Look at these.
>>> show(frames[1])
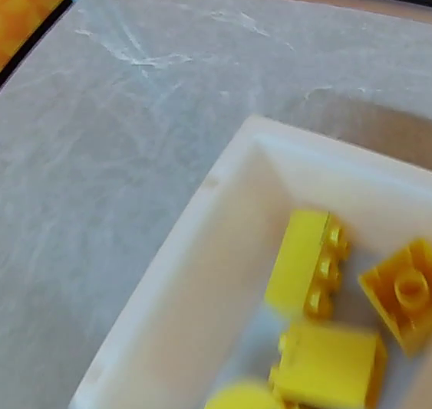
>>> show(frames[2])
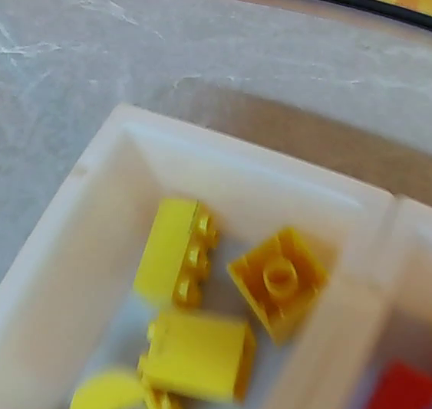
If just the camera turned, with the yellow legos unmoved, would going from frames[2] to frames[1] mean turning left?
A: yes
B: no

A

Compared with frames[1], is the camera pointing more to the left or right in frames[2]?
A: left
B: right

B

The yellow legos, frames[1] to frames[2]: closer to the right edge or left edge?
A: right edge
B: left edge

B

